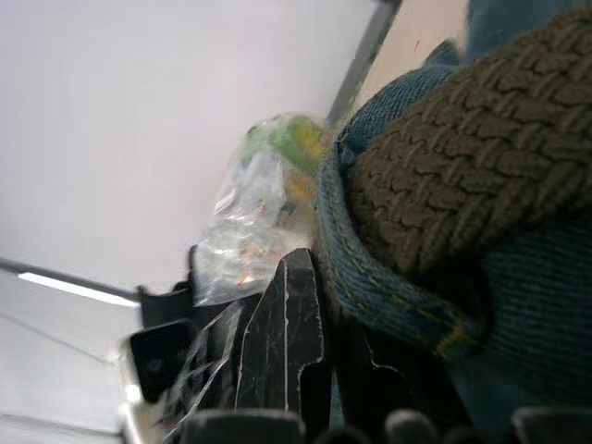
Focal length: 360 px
<question>checking depth order, the spot at <339, 204> or the spot at <189, 340> nearer the camera?</question>
<answer>spot at <339, 204></answer>
<question>Which one's further back, the spot at <210, 109> or the braided strap seen at <462, 157>?</question>
<answer>spot at <210, 109></answer>
<question>I'm checking: the spot at <376, 326> further than 3 centimeters from the camera? (yes/no)</question>
<answer>yes</answer>
<question>Less than 3 centimeters between the lens and the spot at <460, 127>? (yes/no)</question>
<answer>no</answer>
<question>What's the depth of the spot at <314, 282> in this frame? In centimetres, please. Leave out the unit.</question>
<answer>6.8</answer>
<question>I'd like the distance from the camera to the spot at <339, 276>. In centimetres, please. Leave out the unit.</question>
<answer>6.5</answer>
<question>Not the pixel distance, the real one: how far is the spot at <210, 109> from the braided strap seen at <462, 157>? In centimetres, please. Leave out the unit.</question>
<answer>85.8</answer>
<question>Measure how far the spot at <339, 204> and the spot at <460, 127> are from each other. In centimetres, please. Leave out the unit.</question>
<answer>2.6</answer>
